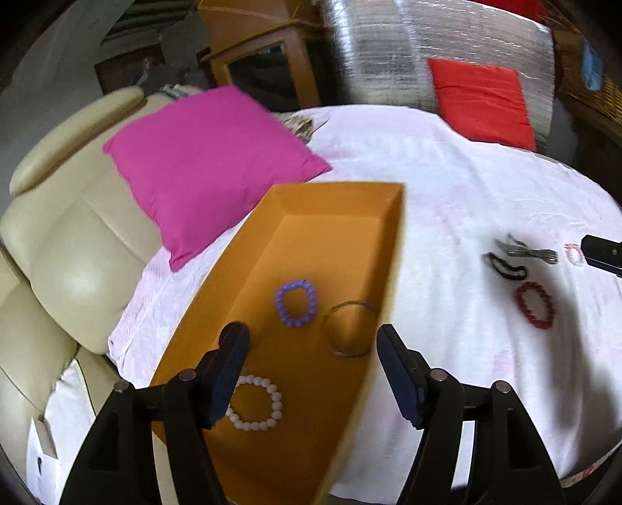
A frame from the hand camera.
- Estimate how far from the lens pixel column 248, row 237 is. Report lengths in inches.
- 12.4 in
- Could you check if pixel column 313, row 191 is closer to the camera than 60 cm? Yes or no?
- Yes
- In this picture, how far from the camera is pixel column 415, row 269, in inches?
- 10.3 in
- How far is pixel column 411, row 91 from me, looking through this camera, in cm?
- 74.1 cm
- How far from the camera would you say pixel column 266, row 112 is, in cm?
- 47.5 cm
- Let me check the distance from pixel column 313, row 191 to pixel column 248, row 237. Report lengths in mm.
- 111 mm
